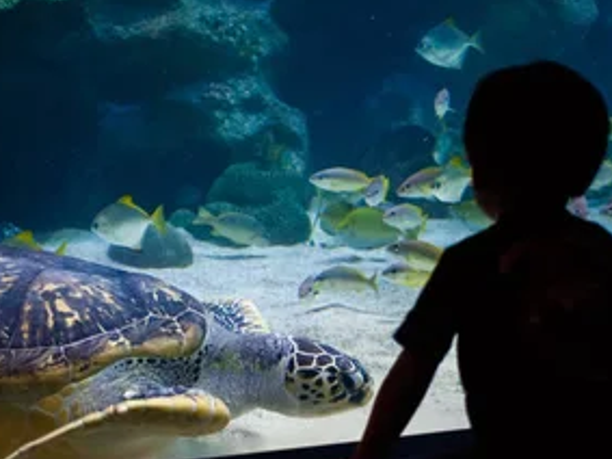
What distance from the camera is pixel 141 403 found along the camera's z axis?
206cm

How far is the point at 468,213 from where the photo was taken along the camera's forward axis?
20.7 feet

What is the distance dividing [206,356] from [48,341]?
0.61 metres

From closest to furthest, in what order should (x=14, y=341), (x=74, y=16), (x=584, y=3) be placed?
(x=14, y=341) → (x=74, y=16) → (x=584, y=3)

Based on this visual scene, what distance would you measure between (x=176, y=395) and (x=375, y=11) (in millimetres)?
10862

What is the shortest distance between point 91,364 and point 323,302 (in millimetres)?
3087

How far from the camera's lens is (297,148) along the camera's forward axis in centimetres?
894

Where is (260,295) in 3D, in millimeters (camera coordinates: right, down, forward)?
(-336, 487, 5446)

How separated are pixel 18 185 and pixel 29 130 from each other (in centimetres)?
63

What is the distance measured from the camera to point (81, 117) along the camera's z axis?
867 cm

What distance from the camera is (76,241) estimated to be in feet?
25.3

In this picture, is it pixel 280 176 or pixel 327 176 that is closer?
pixel 327 176

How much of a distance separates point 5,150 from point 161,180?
5.81ft

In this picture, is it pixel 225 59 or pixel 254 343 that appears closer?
pixel 254 343

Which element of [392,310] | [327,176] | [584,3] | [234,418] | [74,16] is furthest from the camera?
[584,3]

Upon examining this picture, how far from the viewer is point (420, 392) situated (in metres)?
1.19

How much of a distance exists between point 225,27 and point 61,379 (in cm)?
714

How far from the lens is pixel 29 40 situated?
8272mm

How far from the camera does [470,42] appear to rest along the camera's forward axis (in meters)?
7.65

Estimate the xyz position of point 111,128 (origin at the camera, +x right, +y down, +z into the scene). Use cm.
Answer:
(-225, -114, 867)

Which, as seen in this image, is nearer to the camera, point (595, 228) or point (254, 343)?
point (595, 228)

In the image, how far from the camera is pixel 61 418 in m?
2.33

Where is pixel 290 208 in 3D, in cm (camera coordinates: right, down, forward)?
(-17, -21, 821)
